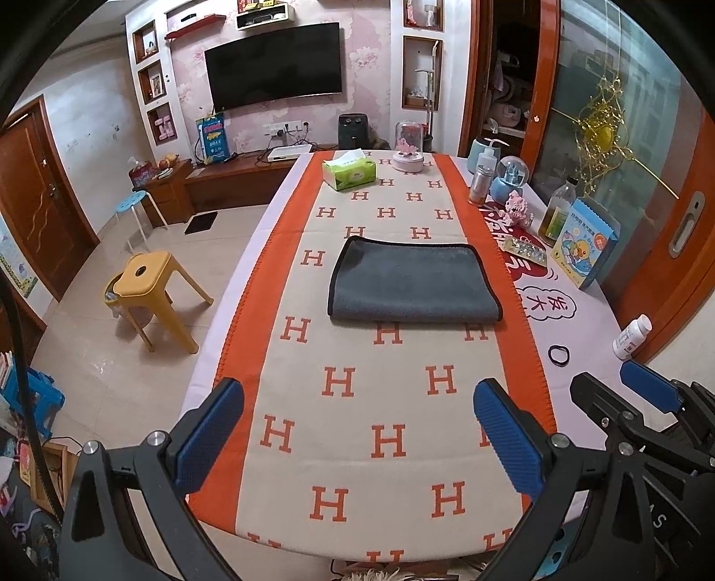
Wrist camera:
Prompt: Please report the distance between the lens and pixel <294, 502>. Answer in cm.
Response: 27.4 cm

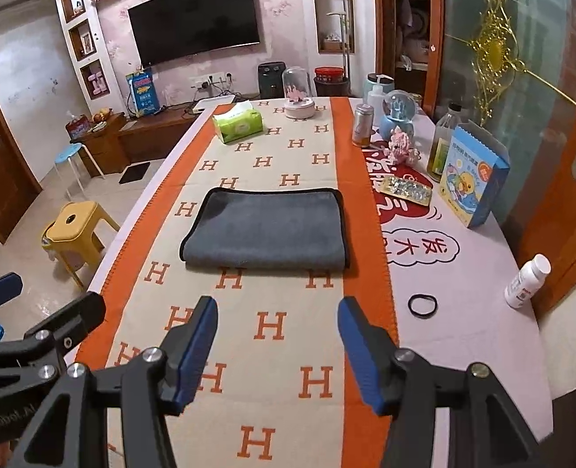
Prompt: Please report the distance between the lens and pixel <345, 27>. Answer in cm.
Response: 157.7 cm

